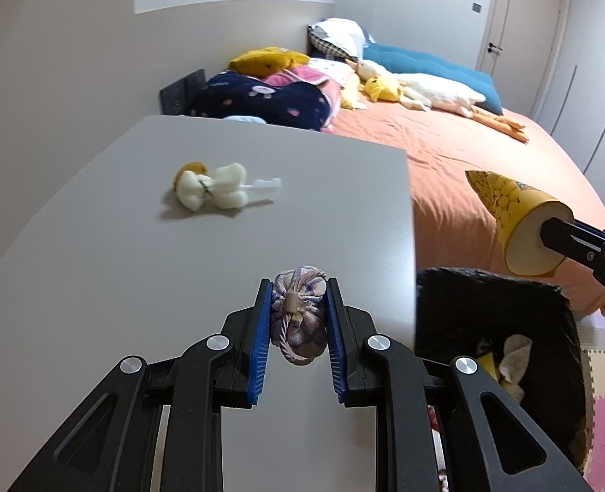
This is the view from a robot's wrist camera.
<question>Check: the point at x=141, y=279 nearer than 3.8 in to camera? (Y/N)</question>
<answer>N</answer>
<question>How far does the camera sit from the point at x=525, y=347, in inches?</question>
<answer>14.5 in</answer>
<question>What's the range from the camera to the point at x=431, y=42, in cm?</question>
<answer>204.8 cm</answer>
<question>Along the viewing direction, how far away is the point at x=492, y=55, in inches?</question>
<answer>76.1 in</answer>
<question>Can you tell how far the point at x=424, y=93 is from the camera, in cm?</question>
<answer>129.7 cm</answer>
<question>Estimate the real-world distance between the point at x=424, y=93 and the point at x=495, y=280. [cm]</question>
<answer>136.6 cm</answer>
